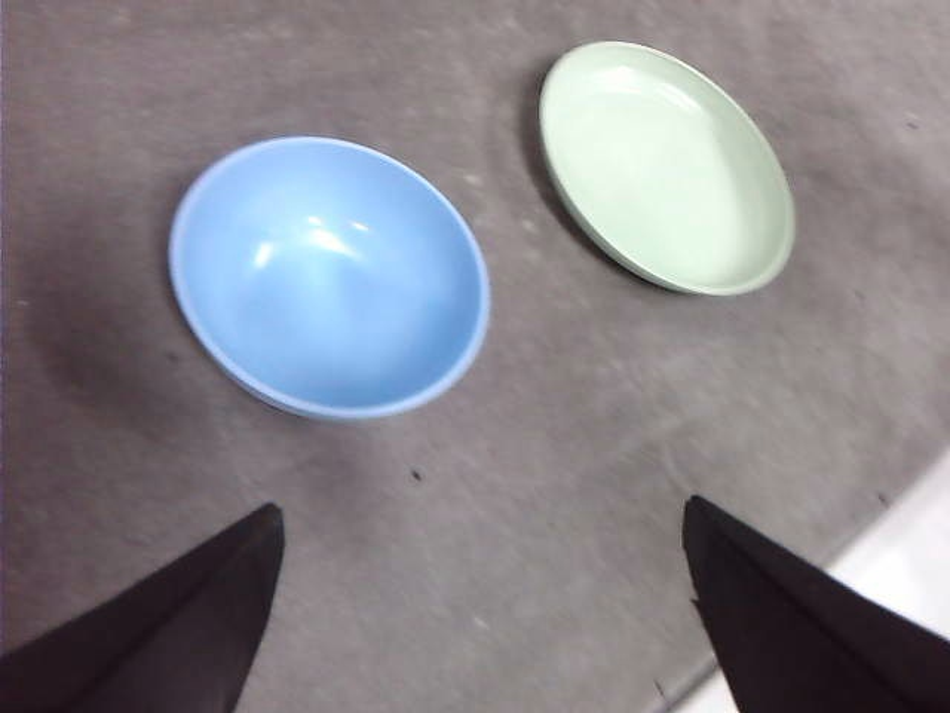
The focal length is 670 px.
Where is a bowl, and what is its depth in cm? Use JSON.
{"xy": [331, 275], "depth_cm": 34.4}
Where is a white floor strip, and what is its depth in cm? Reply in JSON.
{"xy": [898, 563], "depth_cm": 43.2}
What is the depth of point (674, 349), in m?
0.428
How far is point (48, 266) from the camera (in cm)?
30.1
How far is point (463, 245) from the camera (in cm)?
33.7
